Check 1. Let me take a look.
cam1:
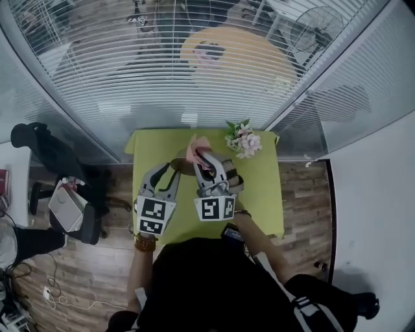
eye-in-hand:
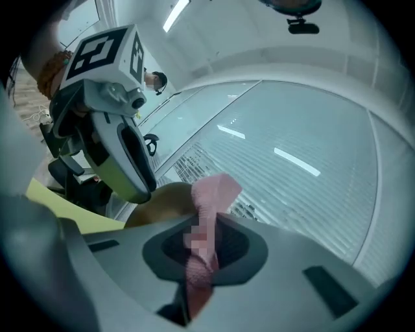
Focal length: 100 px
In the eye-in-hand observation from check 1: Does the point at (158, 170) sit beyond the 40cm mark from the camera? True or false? True
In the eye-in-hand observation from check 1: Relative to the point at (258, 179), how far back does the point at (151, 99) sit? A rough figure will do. 218cm
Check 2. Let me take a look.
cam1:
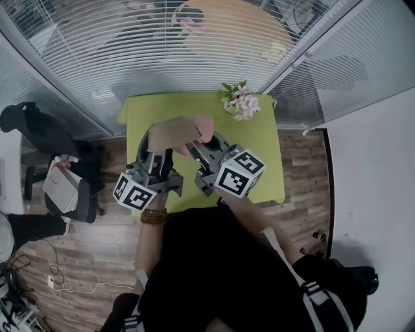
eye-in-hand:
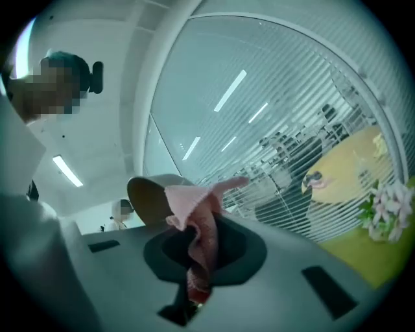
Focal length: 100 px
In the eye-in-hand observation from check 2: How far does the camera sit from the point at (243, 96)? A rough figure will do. 33cm
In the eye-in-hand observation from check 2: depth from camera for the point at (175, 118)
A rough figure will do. 67cm
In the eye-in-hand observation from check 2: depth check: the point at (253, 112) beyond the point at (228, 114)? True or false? False
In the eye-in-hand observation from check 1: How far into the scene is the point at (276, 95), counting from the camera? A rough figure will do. 57cm
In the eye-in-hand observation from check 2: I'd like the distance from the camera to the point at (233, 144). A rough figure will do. 42cm
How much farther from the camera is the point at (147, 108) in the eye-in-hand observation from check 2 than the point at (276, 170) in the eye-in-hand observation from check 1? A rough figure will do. 64cm
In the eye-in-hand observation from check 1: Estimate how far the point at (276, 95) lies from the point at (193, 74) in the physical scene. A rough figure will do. 355cm
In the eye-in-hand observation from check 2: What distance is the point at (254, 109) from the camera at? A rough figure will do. 32cm
